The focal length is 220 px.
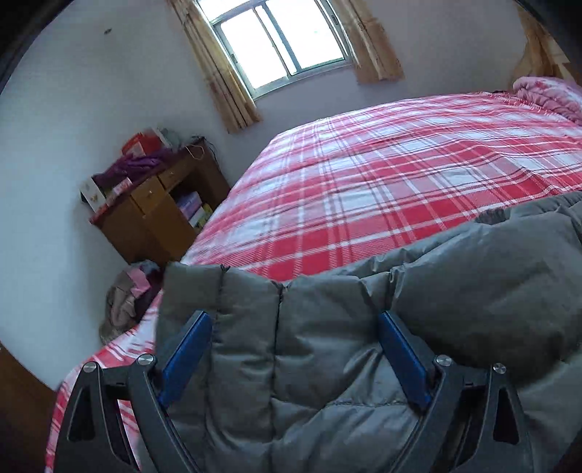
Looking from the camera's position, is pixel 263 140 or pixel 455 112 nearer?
pixel 455 112

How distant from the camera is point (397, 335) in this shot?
8.6cm

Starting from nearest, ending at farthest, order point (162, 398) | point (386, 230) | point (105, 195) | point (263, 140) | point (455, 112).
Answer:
point (162, 398) → point (386, 230) → point (455, 112) → point (105, 195) → point (263, 140)

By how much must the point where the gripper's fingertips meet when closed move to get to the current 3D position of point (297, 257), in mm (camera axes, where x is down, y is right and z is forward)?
(-21, 7, 127)

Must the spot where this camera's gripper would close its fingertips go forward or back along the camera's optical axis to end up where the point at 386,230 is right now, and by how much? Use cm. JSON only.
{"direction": "forward", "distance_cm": 10.4}

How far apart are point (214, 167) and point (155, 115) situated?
3.047ft

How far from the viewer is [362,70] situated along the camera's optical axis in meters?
1.39

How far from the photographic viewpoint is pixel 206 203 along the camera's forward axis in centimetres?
170.8

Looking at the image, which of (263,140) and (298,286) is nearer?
(298,286)

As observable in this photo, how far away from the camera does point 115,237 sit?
49.98 inches

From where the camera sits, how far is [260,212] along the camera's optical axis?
0.39m

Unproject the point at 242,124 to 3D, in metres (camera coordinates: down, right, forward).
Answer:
(-1.098, -0.449, 1.782)

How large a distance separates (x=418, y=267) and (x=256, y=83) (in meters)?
2.24

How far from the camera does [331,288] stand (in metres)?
0.13

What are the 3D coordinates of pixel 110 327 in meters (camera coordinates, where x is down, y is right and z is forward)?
(0.525, -1.168, 1.021)

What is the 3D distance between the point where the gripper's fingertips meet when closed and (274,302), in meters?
0.01

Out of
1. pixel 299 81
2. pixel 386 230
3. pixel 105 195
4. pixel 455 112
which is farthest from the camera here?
pixel 299 81

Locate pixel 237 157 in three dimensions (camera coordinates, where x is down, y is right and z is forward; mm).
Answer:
(-866, -533, 2036)

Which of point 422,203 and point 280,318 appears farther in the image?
point 422,203

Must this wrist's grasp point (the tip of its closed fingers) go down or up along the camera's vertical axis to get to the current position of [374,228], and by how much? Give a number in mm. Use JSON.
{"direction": "up", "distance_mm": 55}

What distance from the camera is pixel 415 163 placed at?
32.6 cm

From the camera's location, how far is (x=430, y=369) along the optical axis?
0.197 feet

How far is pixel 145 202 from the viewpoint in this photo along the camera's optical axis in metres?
1.13

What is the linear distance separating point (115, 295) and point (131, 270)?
20.6 centimetres

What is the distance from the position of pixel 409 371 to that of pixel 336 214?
0.799 ft

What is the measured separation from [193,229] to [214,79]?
53.46 inches

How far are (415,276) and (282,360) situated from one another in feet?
0.29
